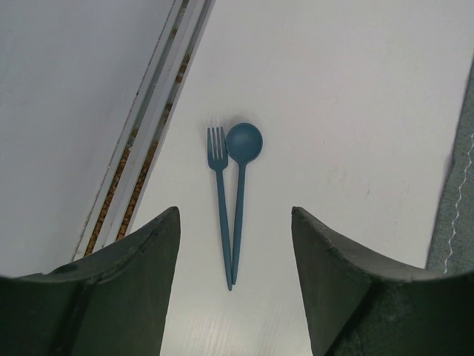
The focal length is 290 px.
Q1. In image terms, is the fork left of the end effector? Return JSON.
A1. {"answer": true}

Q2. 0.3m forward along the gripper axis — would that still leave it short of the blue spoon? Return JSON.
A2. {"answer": false}

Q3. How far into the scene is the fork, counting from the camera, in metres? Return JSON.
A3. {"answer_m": 0.330}

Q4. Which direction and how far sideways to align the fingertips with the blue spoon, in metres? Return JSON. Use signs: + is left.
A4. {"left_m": -0.009}

